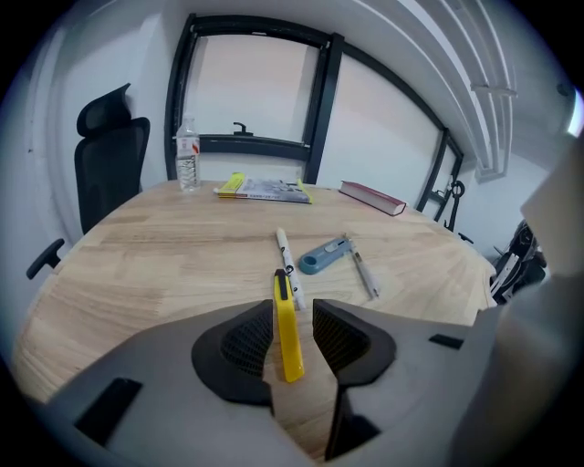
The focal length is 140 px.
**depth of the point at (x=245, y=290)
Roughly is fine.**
approx. 131 mm

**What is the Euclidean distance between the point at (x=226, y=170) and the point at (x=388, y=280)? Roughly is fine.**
approx. 975 mm

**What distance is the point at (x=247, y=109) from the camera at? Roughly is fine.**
approx. 644 mm

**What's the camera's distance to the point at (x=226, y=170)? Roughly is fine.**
approx. 803 mm

